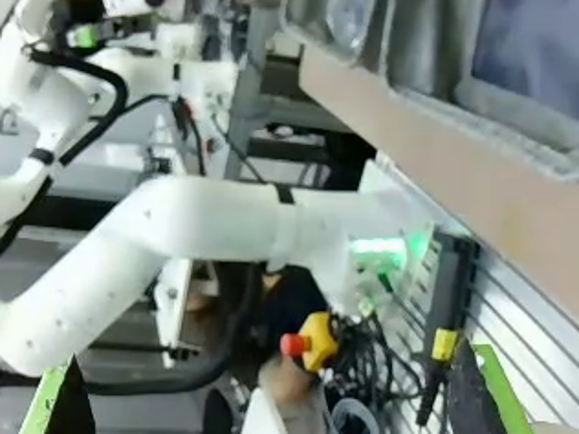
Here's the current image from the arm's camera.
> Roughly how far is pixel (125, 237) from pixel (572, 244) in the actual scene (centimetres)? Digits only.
54.0
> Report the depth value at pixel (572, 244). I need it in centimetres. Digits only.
47.4
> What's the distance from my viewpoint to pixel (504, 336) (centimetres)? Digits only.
75.2
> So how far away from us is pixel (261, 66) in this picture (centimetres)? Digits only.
184.9
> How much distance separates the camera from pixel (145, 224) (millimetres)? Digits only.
813
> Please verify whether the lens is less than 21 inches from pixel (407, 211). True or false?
false
